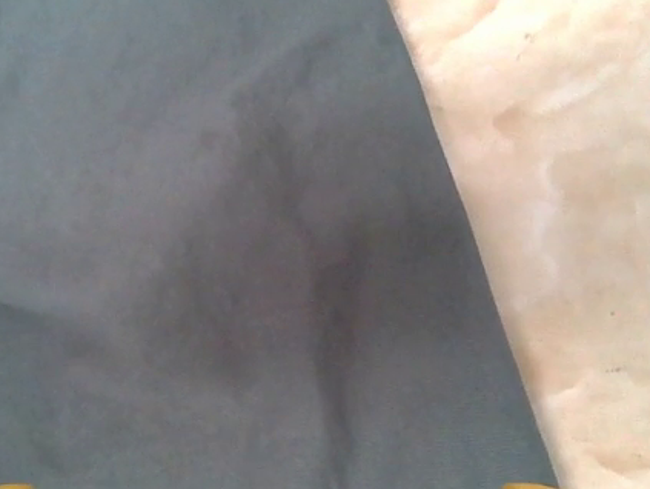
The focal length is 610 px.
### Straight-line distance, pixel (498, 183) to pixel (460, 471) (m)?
About 0.096 meters, straight-line.

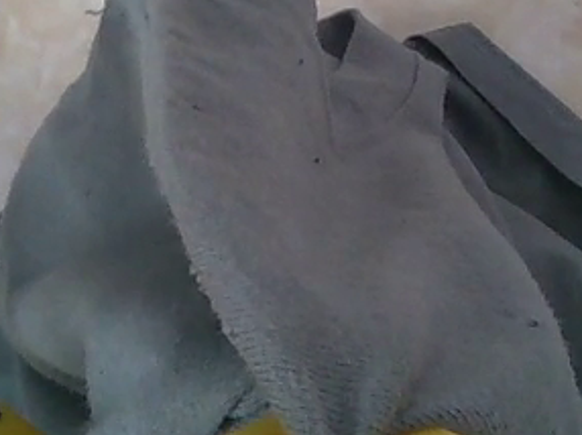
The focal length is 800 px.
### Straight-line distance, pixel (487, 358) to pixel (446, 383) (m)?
About 0.009 meters, straight-line.

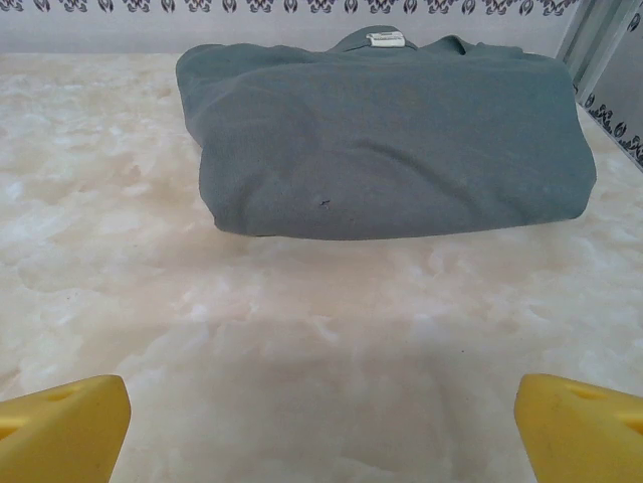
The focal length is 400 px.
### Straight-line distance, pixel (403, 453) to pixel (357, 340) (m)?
About 0.052 meters, straight-line.

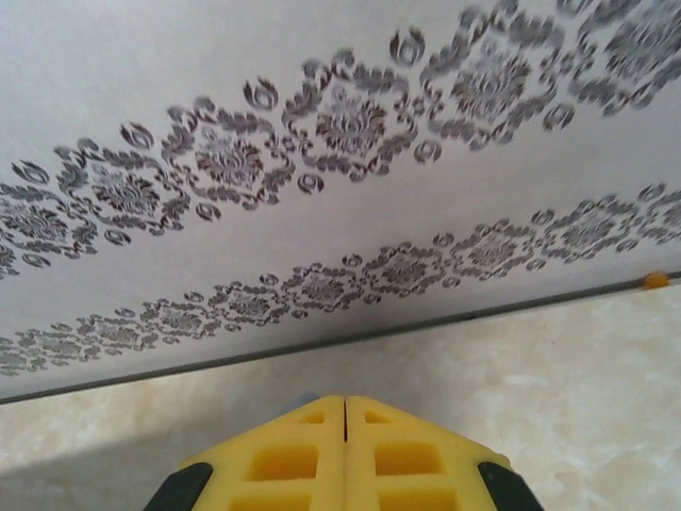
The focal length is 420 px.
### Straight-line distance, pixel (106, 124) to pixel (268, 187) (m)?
About 0.076 meters, straight-line.

